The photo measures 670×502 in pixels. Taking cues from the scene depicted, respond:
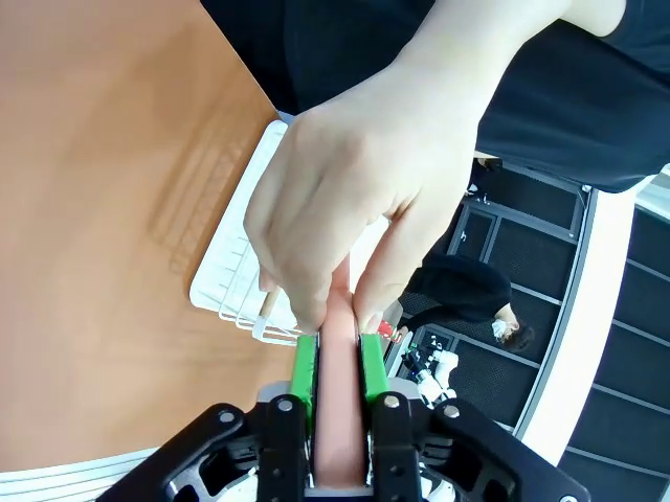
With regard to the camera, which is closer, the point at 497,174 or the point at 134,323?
the point at 134,323

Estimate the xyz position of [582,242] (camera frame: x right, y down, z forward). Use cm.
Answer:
(305.5, -18.1, 398.7)

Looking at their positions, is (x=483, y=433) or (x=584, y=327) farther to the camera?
(x=584, y=327)

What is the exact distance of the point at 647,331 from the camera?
3675mm

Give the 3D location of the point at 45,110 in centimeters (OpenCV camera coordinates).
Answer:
(-25.3, -12.9, 24.6)

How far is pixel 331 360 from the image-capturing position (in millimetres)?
142

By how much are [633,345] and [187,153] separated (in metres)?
5.368

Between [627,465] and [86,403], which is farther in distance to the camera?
[627,465]

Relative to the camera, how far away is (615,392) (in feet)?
12.120

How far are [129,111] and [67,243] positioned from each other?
14.9 centimetres

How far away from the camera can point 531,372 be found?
13.238 ft

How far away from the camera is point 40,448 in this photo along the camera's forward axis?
1.037ft

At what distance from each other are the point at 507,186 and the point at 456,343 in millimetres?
2131

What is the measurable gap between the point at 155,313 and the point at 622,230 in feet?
16.634

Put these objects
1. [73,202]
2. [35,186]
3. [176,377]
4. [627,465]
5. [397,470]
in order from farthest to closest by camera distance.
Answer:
[627,465] > [176,377] > [73,202] > [35,186] > [397,470]

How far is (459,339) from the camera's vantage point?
4.424 meters

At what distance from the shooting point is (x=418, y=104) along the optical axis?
195 millimetres

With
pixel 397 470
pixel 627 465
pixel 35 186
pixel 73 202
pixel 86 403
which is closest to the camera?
pixel 397 470

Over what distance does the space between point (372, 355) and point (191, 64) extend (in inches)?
15.70

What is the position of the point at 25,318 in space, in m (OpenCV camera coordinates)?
(-0.308, 0.062, 0.286)

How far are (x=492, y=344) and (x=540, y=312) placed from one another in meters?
0.725

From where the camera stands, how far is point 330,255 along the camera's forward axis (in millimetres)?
193

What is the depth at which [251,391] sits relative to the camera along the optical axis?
82.1 centimetres
